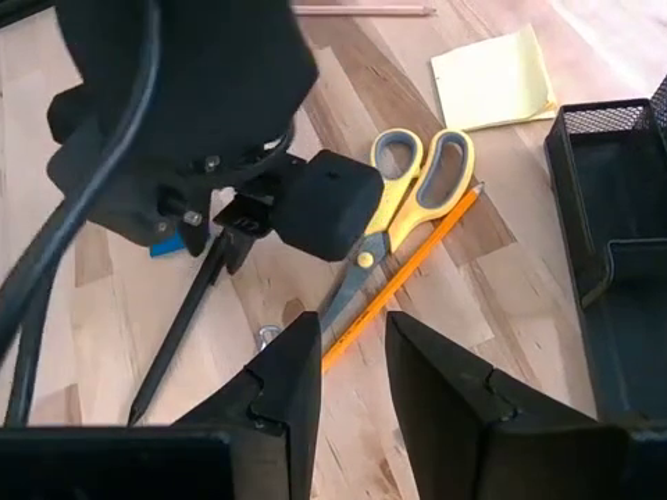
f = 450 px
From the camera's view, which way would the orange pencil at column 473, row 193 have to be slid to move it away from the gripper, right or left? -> right
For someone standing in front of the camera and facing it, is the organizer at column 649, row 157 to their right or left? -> left
